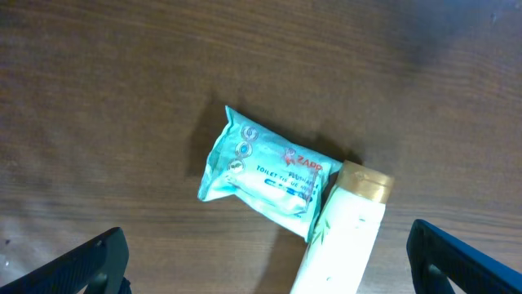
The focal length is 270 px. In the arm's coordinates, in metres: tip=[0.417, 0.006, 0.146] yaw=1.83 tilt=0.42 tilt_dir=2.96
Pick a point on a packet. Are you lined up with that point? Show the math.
Packet: at (262, 168)
Where the gripper would land: (231, 177)
Gap right in the picture ≈ 0.026 m
Gap up in the picture ≈ 0.007 m
Picture right, in the arm's axes = (cos(yaw), sin(yaw)) = (cos(1.83), sin(1.83)) = (-0.256, 0.967)
Picture up, in the arm's axes = (-sin(yaw), cos(yaw)) = (-0.967, -0.256)
Move = gap right × picture right + gap up × picture up = 0.026 × (-0.256, 0.967) + 0.007 × (-0.967, -0.256) = (-0.013, 0.023) m
Target = tip + move = (0.417, 0.006) + (-0.013, 0.023) = (0.404, 0.029) m
Length of the move = √((-0.013)² + 0.023²) = 0.026 m
Lined up (within 0.02 m)? 0.026 ≥ 0.02, so no
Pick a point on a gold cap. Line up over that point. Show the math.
Gold cap: at (360, 180)
Where the gripper would land: (231, 177)
Gap right in the picture ≈ 0.113 m
Gap up in the picture ≈ -0.004 m
Picture right, in the arm's axes = (cos(yaw), sin(yaw)) = (cos(1.83), sin(1.83)) = (-0.256, 0.967)
Picture up, in the arm's axes = (-sin(yaw), cos(yaw)) = (-0.967, -0.256)
Move = gap right × picture right + gap up × picture up = 0.113 × (-0.256, 0.967) + (-0.004) × (-0.967, -0.256) = (-0.025, 0.110) m
Target = tip + move = (0.417, 0.006) + (-0.025, 0.110) = (0.392, 0.116) m
Length of the move = √((-0.025)² + 0.110²) = 0.113 m
Lined up before moving (within 0.02 m)? 0.113 ≥ 0.02, so no
